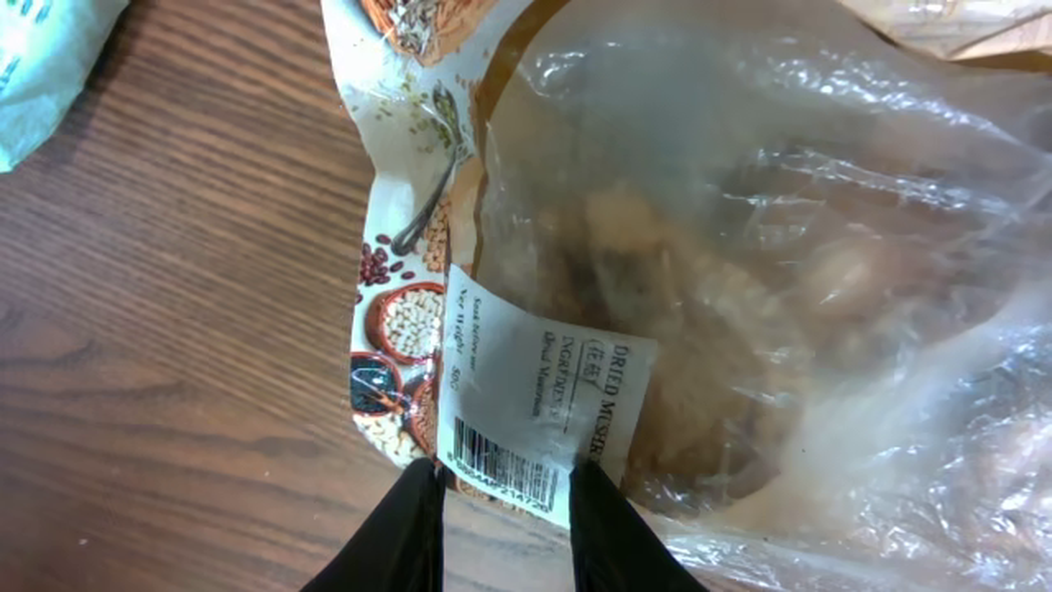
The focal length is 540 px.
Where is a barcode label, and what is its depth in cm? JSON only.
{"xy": [520, 477], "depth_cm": 9.7}
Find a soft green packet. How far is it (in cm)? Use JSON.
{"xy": [53, 30], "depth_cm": 11.1}
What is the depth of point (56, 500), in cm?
19.8
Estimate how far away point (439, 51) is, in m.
0.11
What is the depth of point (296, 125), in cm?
12.6
